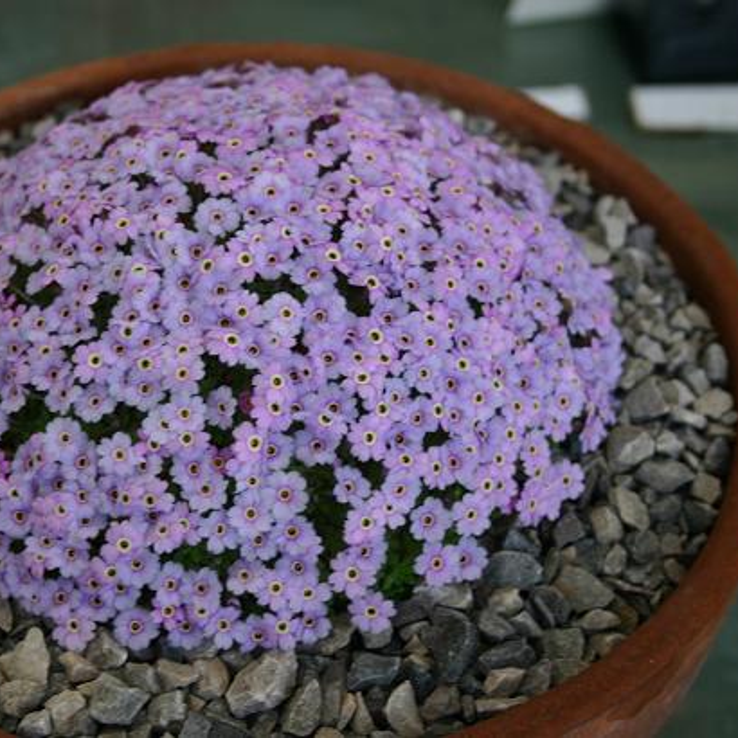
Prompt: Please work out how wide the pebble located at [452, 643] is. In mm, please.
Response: It measures about 11 millimeters.

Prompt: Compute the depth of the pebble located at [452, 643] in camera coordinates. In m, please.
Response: Around 0.487 meters.

